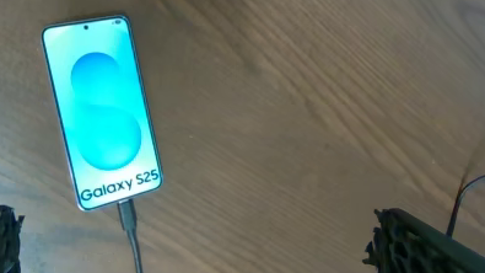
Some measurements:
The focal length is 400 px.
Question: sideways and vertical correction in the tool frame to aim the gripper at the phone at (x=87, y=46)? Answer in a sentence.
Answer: To center the phone at (x=87, y=46) on the tool axis, the gripper moves 8.4 centimeters left and 3.3 centimeters down.

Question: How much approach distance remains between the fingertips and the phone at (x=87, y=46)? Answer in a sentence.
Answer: Along the gripper's pointing direction, the phone at (x=87, y=46) lies ahead of the fingertips by 22.4 centimeters.

